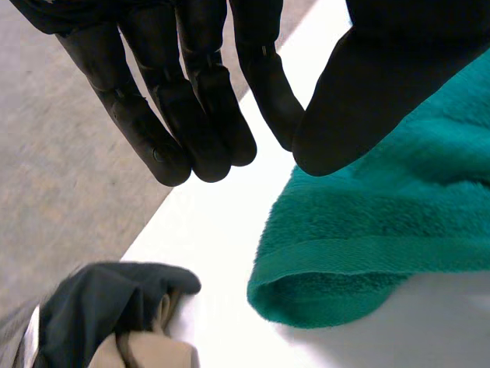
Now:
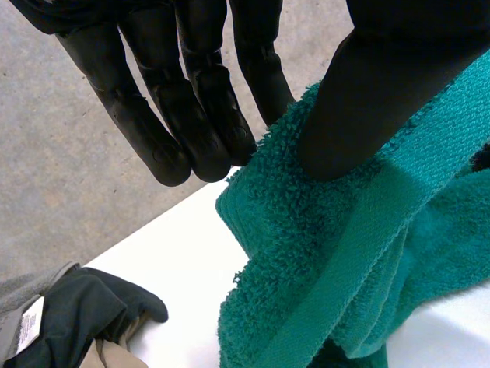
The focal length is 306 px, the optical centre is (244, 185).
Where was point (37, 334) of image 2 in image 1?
[37, 347]
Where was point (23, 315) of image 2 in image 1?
[25, 334]
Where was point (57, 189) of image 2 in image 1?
[54, 201]
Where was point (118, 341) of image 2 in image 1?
[151, 328]
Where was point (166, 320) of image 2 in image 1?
[198, 288]
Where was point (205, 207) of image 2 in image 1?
hidden
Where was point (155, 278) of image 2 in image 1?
[180, 252]
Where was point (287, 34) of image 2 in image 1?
out of view
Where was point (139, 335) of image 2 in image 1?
[176, 315]
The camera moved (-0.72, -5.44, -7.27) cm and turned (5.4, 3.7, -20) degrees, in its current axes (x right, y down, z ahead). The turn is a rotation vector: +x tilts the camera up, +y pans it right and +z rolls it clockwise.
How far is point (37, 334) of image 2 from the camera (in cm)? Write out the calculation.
In image 1: (37, 347)
Lens distortion: small
Without the rotation = (37, 347) rotated by (-5.4, -3.7, 20) degrees = (-57, 301)
Parallax in x = -57 - 37 = -94 px
Pixels from centre = -57 - 244 = -301 px
Depth = (focal length * move right - pixels from centre * move ahead) / parallax = (306 * (-0.72) - (-301) * (-7.27)) / (-94) = (-220.32 - 2188.27) / (-94) = -2408.59 / (-94) = 25.6 cm
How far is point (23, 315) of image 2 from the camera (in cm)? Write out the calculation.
In image 1: (25, 334)
Lens distortion: small
Without the rotation = (25, 334) rotated by (-5.4, -3.7, 20) degrees = (-64, 283)
Parallax in x = -64 - 23 = -87 px
Pixels from centre = -64 - 244 = -308 px
Depth = (focal length * move right - pixels from centre * move ahead) / parallax = (306 * (-0.72) - (-308) * (-7.27)) / (-87) = (-220.32 - 2239.16) / (-87) = -2459.48 / (-87) = 28.3 cm
